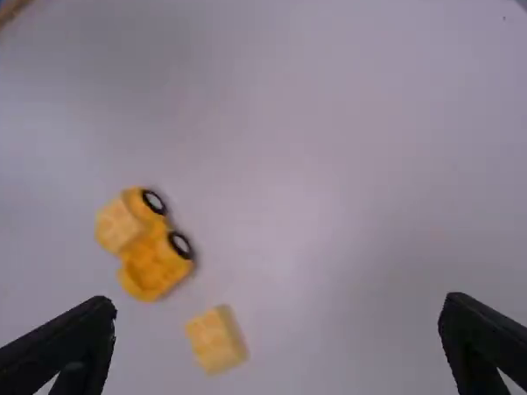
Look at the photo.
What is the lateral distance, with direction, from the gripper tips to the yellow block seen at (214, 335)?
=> Left: 5.1 cm.
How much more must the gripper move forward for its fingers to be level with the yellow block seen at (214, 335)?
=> 12.3 cm.
